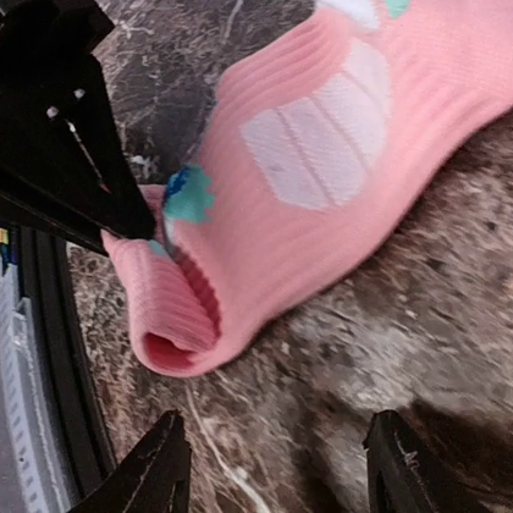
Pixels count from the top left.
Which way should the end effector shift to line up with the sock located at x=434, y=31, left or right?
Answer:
Should be right.
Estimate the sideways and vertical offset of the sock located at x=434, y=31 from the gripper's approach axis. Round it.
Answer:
Move the gripper 4 cm to the right and 9 cm up.
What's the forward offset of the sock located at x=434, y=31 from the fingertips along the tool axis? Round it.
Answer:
Estimated 5 cm.
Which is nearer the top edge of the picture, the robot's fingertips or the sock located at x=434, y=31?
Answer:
The sock located at x=434, y=31 is nearer the top of the picture than the robot's fingertips.
